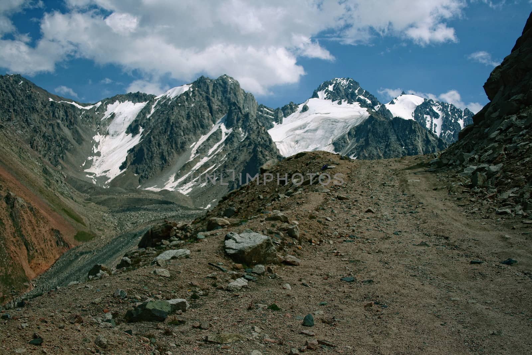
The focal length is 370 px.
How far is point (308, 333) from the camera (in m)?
8.234
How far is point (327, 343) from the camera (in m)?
7.871
